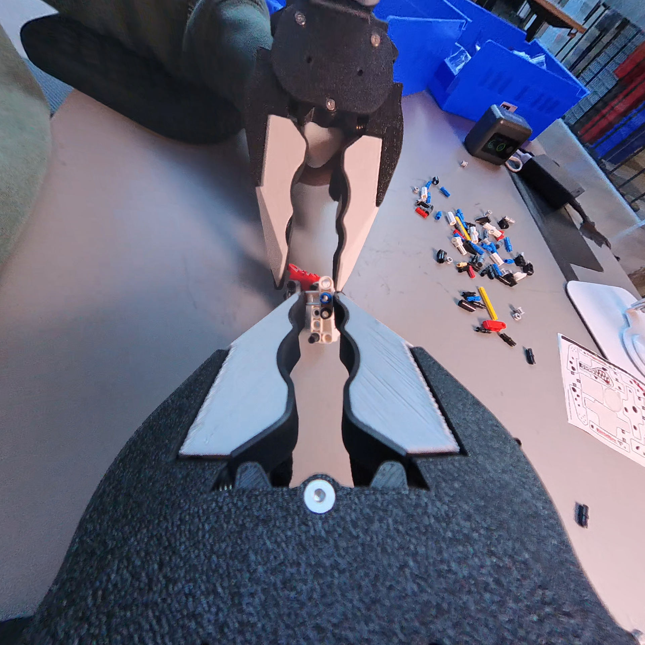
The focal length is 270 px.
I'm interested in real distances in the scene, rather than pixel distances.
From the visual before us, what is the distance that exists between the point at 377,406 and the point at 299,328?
6.2cm

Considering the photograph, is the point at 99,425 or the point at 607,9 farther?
the point at 607,9

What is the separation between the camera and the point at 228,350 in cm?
9.5

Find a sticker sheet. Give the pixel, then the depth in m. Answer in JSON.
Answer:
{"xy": [600, 401], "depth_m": 0.275}

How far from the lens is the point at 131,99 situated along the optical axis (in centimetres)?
23.2

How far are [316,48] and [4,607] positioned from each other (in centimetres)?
29.4

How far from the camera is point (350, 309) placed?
11.8cm

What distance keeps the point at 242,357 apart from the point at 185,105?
0.905ft

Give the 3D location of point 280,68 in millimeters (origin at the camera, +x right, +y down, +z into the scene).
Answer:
(-24, -143, 152)

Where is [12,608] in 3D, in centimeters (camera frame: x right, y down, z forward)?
(-12.0, 11.1, 10.5)

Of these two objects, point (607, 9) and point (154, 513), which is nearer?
point (154, 513)

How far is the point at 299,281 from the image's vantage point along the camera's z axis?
0.586 ft

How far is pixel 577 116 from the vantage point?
3704 millimetres

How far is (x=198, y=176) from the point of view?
0.24m

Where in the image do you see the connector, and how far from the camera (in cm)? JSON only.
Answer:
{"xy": [324, 288], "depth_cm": 14.2}

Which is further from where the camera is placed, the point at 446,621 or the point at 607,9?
the point at 607,9

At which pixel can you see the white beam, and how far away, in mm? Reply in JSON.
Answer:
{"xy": [319, 323], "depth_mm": 154}

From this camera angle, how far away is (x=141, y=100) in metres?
0.23

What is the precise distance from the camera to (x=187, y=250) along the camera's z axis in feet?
0.66

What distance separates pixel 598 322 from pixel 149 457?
1.575 ft
